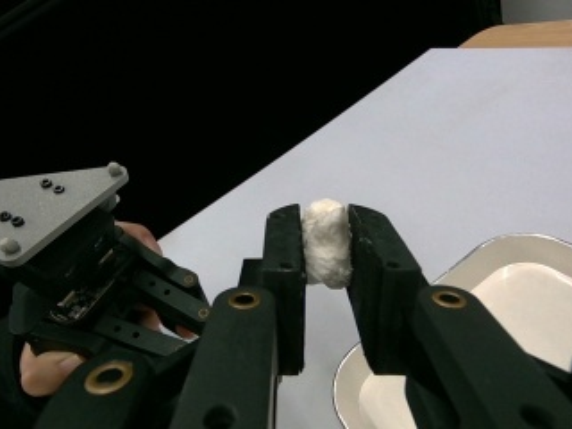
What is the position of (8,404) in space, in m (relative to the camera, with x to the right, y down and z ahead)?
(-0.168, 0.116, 0.236)

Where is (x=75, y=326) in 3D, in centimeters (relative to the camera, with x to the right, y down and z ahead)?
(-9.5, 5.1, 17.7)

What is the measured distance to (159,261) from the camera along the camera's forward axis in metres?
0.20

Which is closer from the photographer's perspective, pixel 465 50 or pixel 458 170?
pixel 458 170

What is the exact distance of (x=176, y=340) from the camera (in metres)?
0.19

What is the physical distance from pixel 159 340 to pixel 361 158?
295 millimetres

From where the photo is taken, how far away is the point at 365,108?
0.51 m

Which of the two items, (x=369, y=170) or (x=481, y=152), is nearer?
(x=481, y=152)

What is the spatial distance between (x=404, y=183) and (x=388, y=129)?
0.12 m

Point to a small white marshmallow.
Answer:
(328, 242)

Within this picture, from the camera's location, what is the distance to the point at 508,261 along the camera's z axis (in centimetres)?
22.7

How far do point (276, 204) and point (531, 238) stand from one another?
262mm

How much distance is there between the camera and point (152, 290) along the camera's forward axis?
0.20 m

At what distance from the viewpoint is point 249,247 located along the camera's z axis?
1.282 feet

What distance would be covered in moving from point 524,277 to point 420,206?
10.6 cm

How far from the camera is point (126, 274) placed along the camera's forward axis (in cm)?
19.6

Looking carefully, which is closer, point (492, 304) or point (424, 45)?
point (492, 304)

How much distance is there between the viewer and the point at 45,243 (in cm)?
15.1
